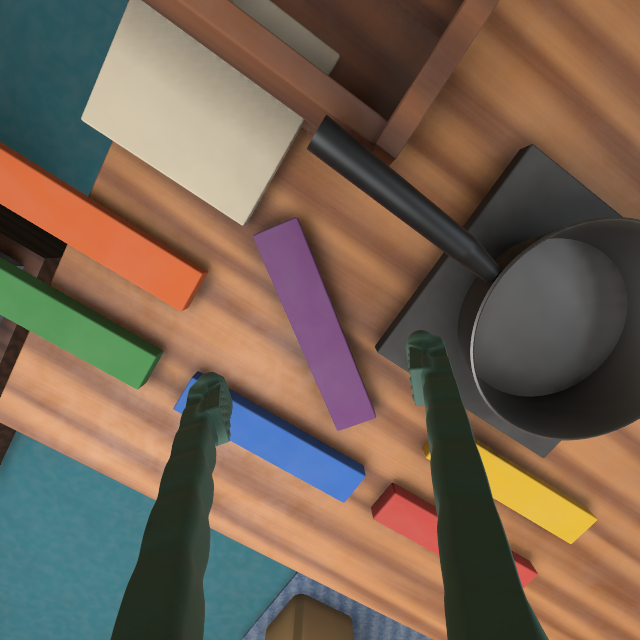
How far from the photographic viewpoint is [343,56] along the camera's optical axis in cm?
25.5

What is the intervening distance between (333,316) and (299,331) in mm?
37

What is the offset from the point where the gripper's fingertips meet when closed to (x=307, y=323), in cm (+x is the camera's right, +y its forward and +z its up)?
(-1.1, 13.4, 2.5)

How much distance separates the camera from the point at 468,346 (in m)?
0.250

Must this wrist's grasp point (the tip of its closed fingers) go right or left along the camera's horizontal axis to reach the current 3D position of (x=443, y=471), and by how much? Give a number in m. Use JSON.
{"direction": "right", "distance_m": 0.031}

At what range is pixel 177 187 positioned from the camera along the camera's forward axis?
29.2 cm

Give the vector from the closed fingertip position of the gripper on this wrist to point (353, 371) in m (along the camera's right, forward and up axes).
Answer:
(0.036, 0.146, -0.024)

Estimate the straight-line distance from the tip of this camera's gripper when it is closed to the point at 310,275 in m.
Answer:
0.141

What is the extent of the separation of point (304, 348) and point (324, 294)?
0.058 meters

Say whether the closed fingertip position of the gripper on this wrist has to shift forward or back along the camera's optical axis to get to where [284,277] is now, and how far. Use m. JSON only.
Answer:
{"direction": "forward", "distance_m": 0.123}

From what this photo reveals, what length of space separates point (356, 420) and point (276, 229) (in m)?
0.210

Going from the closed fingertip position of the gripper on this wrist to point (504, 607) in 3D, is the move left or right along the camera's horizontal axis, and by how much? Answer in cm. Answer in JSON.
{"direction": "right", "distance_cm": 2.9}

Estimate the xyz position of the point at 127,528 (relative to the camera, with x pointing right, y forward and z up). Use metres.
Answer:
(-0.859, 1.390, -0.930)

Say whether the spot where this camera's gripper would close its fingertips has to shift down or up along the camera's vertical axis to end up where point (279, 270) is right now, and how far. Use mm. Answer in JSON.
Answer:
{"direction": "up", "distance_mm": 75}

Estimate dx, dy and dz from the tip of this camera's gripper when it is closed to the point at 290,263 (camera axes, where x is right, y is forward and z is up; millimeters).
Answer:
(-26, 120, 81)

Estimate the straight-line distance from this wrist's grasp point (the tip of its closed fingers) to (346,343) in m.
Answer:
0.142

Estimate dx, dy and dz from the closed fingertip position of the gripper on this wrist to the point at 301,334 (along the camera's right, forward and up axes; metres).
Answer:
(-0.017, 0.137, 0.014)

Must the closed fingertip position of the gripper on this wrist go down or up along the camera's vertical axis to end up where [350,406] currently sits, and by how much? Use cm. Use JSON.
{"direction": "down", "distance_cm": 6.3}

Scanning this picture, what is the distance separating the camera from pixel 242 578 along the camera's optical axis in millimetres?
1459

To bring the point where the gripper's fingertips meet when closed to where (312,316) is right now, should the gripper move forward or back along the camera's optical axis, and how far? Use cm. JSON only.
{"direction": "forward", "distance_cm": 13.2}
